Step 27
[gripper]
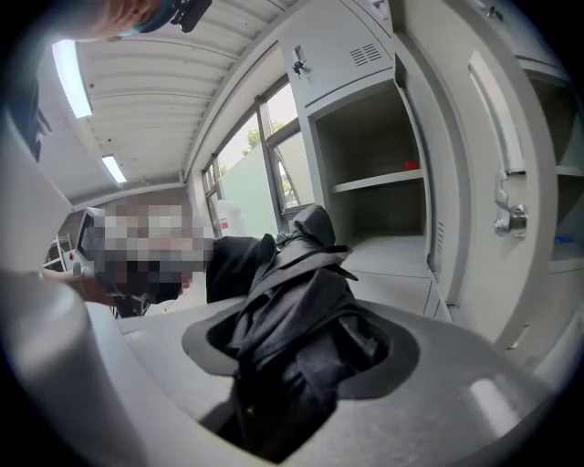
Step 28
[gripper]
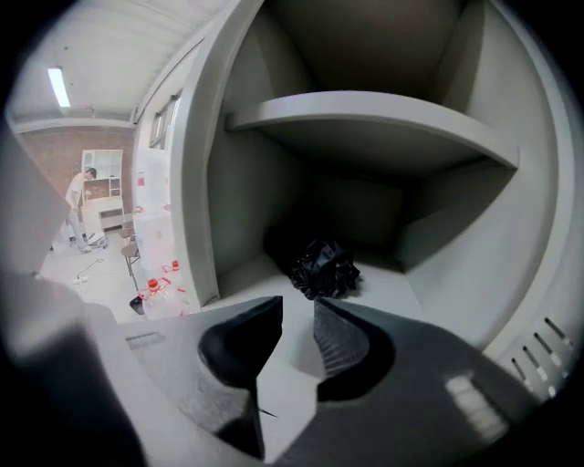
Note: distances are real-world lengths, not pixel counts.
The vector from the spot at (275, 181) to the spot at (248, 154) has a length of 86mm.
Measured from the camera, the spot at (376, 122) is 87mm away.
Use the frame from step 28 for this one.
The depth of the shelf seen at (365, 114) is 76mm.
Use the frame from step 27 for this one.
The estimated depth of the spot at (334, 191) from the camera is 400mm.
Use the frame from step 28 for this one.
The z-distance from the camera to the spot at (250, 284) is 172mm.
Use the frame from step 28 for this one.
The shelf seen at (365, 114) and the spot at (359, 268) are 261mm apart.
